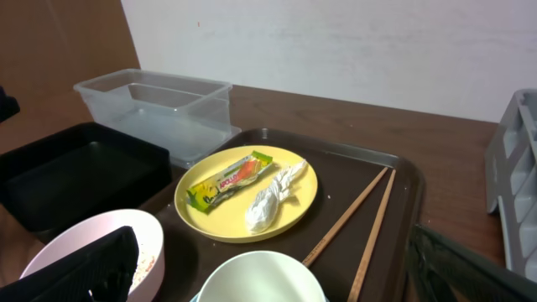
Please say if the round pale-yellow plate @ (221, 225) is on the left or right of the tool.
Left, no doubt.
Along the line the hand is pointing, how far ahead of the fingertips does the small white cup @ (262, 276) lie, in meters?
0.083 m ahead.
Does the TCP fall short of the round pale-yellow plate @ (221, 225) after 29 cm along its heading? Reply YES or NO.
NO
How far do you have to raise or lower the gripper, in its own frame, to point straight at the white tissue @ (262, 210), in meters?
It's 0.115 m down.
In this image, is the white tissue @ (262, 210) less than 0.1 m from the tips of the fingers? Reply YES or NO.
NO
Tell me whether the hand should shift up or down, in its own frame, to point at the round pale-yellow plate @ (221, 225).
Move down.
